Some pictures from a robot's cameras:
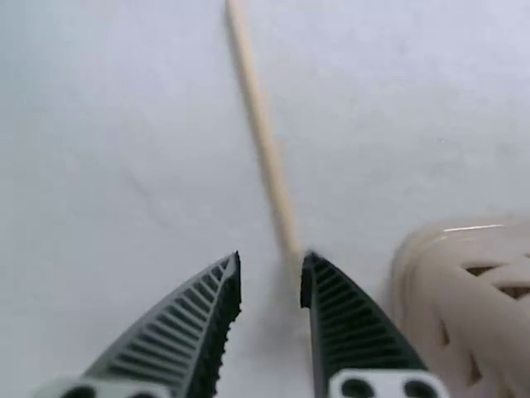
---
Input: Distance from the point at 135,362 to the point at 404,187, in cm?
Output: 11.3cm
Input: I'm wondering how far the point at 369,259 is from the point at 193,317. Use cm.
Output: 8.2cm
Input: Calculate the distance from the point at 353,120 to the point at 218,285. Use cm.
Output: 8.1cm
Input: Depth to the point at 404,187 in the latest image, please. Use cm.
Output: 14.8cm
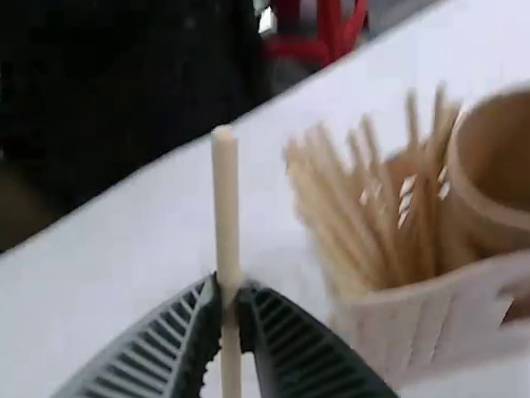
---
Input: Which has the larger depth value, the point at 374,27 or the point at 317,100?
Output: the point at 374,27
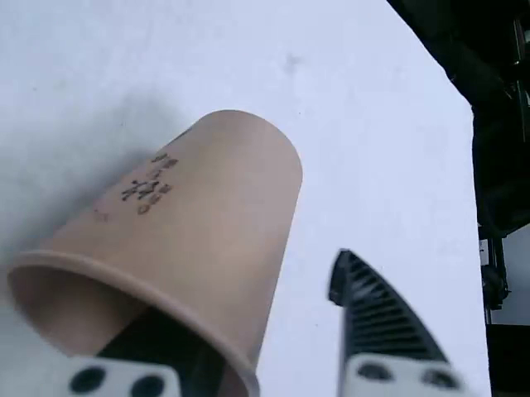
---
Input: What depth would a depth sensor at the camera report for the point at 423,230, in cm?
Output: 32.2cm
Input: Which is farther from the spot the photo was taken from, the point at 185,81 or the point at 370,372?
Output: the point at 185,81
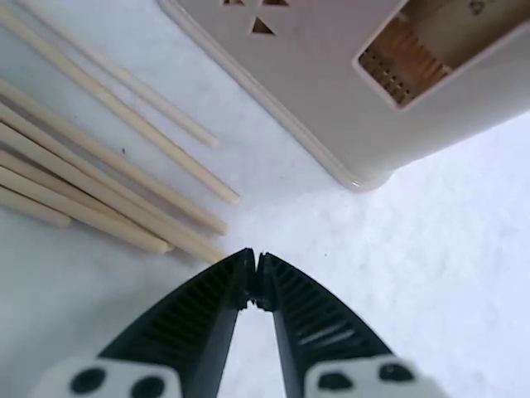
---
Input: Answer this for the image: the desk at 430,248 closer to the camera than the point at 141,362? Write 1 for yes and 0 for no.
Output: 0
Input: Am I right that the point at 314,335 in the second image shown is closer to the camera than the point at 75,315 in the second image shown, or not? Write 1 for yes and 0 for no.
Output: 1
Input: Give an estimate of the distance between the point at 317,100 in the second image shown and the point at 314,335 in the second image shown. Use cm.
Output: 39.9cm
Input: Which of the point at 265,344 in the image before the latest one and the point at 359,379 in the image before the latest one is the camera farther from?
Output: the point at 265,344 in the image before the latest one
